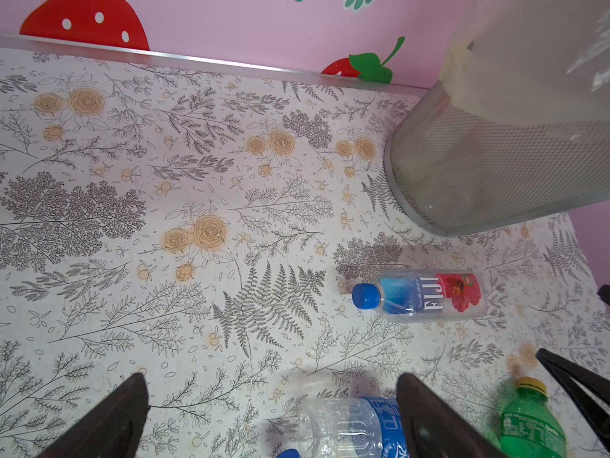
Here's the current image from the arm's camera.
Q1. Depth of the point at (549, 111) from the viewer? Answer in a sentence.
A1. The distance from the camera to the point at (549, 111) is 9.5 inches.

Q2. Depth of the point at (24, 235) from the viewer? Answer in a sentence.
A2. The distance from the camera to the point at (24, 235) is 9.5 inches.

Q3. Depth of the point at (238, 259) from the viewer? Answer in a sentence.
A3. The distance from the camera to the point at (238, 259) is 12.5 inches.

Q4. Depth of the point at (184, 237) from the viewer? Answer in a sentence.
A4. The distance from the camera to the point at (184, 237) is 11.8 inches.

